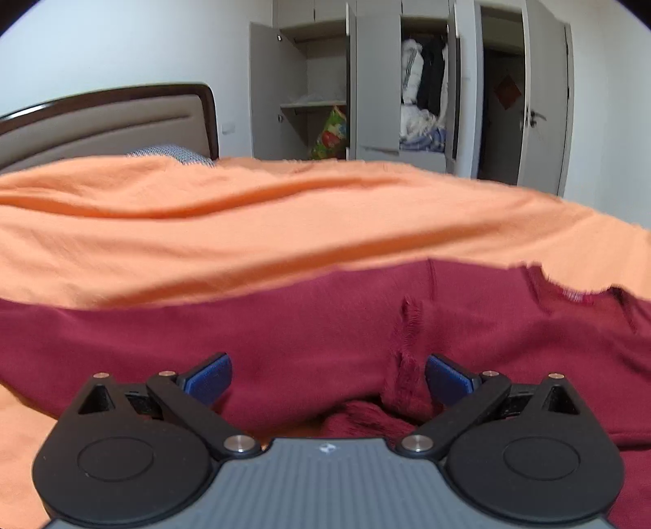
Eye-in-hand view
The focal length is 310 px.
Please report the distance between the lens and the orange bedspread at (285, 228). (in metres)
0.36 meters.
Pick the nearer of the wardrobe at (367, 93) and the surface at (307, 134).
The wardrobe at (367, 93) is nearer.
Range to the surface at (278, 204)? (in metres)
0.45 meters.
